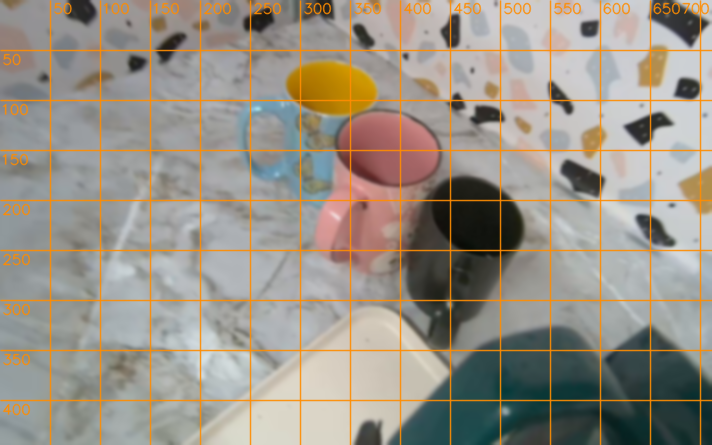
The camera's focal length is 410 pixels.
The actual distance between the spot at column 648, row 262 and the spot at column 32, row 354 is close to 575 mm.
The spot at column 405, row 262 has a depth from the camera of 393 mm.
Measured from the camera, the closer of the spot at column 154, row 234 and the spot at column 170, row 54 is the spot at column 154, row 234.
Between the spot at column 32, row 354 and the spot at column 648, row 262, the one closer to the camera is the spot at column 32, row 354.
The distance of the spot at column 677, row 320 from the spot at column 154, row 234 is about 518 mm.
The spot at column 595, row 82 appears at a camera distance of 440 mm.
